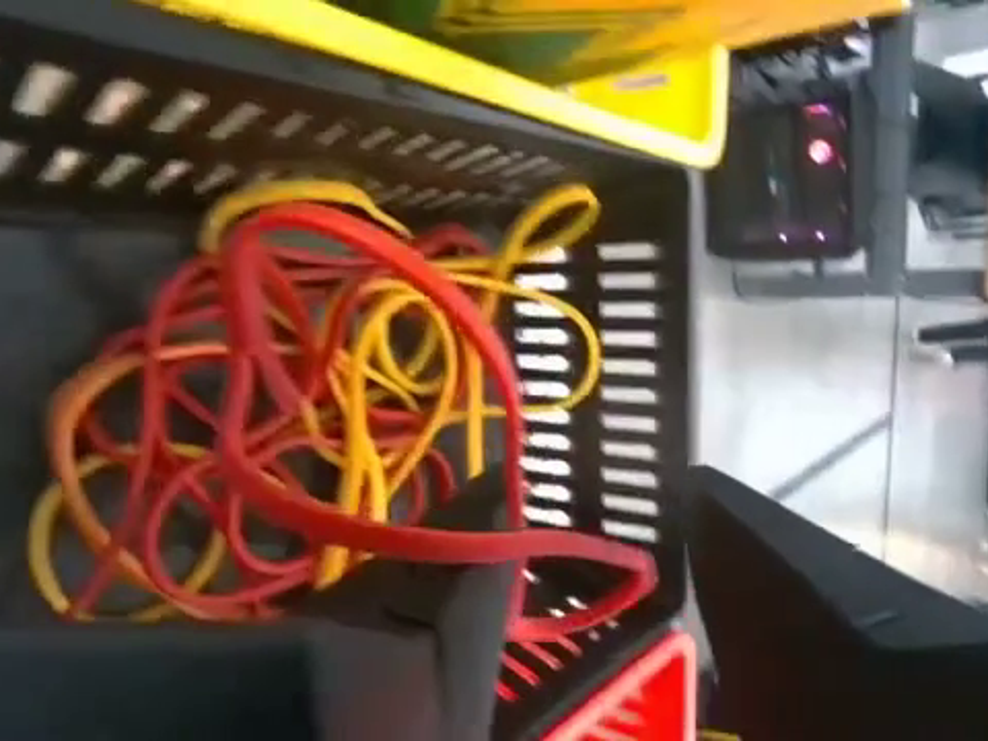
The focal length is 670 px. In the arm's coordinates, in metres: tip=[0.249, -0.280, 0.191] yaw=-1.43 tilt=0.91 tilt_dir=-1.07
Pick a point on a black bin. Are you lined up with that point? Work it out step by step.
Black bin: at (639, 270)
Where the gripper would land, going straight down: (409, 447)
Offset right in the image ≈ 0.046 m
Offset up in the image ≈ 0.039 m
Image right, in the arm's axes = (cos(yaw), sin(yaw)) = (cos(-1.43), sin(-1.43)) = (0.140, -0.990)
Image up, in the arm's axes = (-sin(yaw), cos(yaw)) = (0.990, 0.140)
Move = offset right × image right + offset up × image up = 0.046 × (0.140, -0.990) + 0.039 × (0.990, 0.140) = (0.045, -0.040) m
Goal = tip + move = (0.249, -0.280) + (0.045, -0.040) = (0.294, -0.320) m
Distance to move = √(0.045² + (-0.040)²) = 0.060 m
Lined up (within 0.02 m)? 0.060 ≥ 0.02, so no
